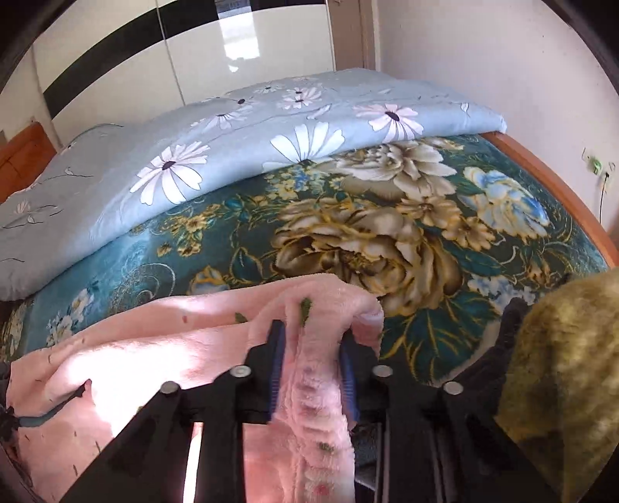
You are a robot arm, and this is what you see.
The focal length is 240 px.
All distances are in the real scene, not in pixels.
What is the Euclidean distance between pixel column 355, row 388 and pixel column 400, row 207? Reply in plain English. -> In the real scene, pixel column 355, row 388 and pixel column 400, row 207 are separated by 30.6 centimeters, point to point.
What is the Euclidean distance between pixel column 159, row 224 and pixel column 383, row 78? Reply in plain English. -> In the real scene, pixel column 159, row 224 and pixel column 383, row 78 are separated by 104.2 centimeters, point to point.
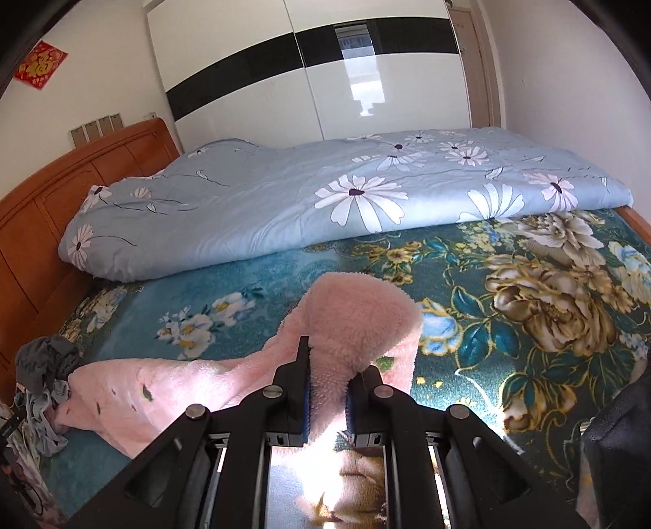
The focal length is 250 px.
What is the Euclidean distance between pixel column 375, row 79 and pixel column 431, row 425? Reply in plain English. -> In the real scene, pixel column 375, row 79 and pixel column 431, row 425 are separated by 185.6 centimeters, point to point.
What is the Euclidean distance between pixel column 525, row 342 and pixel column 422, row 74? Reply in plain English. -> In the real scene, pixel column 525, row 342 and pixel column 422, row 74 are separated by 181.3 centimeters, point to point.
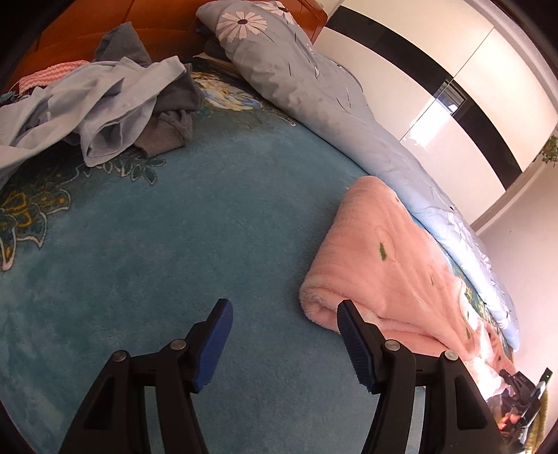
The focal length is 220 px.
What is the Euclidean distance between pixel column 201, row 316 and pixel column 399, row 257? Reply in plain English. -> In the real scene, pixel column 201, row 316 and pixel column 399, row 257 are separated by 20.4 centimeters, point to point.
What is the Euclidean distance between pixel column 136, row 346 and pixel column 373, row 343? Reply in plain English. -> In the real scene, pixel column 136, row 346 and pixel column 373, row 343 are separated by 13.9 centimeters, point to point.
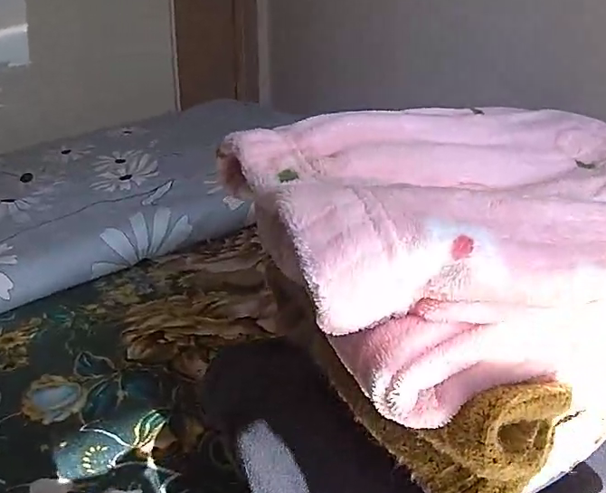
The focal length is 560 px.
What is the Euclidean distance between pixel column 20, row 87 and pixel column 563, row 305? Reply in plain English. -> In the real scene, pixel column 20, row 87 and pixel column 563, row 305 are separated by 205.6 centimeters, point to point.
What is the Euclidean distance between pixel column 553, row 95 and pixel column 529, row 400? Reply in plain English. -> In the real scene, pixel column 553, row 95 and pixel column 529, row 400 are separated by 212.6 centimeters, point to point.
